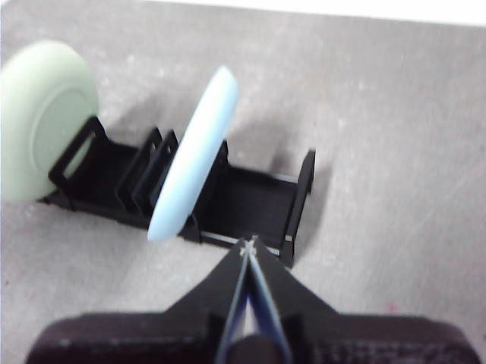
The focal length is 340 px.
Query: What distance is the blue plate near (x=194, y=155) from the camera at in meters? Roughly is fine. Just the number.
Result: 0.28
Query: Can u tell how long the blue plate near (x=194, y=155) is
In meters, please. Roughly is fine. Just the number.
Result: 0.17
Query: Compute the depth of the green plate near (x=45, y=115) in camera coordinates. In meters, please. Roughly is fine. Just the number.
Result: 0.38
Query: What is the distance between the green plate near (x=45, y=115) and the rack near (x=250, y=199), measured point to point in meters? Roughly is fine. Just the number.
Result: 0.26
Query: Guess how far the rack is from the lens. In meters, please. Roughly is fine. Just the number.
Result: 0.45
